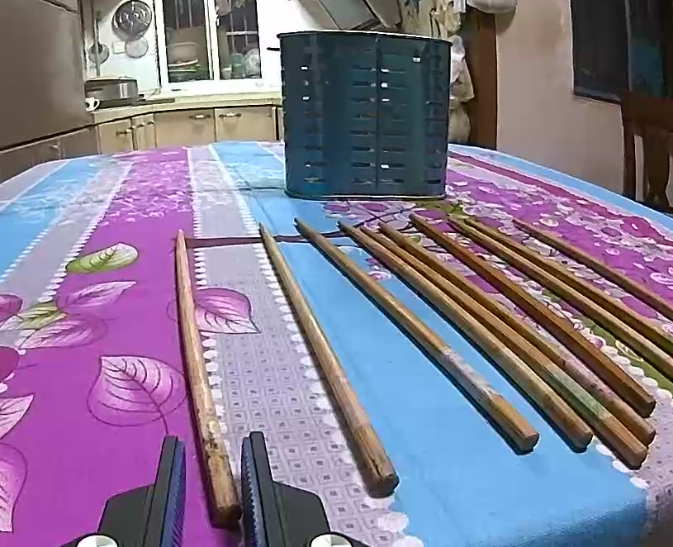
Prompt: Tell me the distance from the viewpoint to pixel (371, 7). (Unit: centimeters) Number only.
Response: 226.3

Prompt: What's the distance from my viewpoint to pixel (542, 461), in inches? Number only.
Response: 5.3

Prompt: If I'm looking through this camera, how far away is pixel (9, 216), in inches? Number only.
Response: 15.1

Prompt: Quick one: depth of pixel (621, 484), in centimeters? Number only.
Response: 12.5

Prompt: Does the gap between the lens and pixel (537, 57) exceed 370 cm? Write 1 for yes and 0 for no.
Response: 0

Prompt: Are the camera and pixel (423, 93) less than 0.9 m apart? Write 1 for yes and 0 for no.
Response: 1

